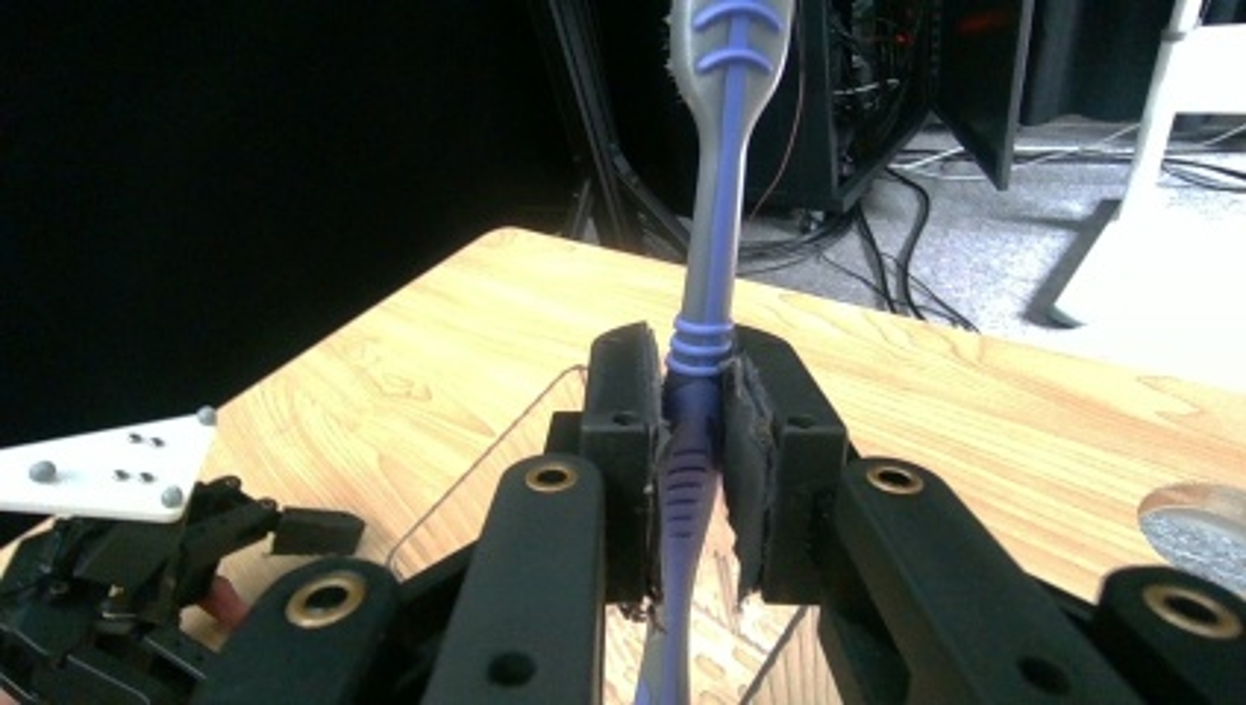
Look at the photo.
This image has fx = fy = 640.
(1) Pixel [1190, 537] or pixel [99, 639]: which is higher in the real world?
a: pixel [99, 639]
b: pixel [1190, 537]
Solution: a
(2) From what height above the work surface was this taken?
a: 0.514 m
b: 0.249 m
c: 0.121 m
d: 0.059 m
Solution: b
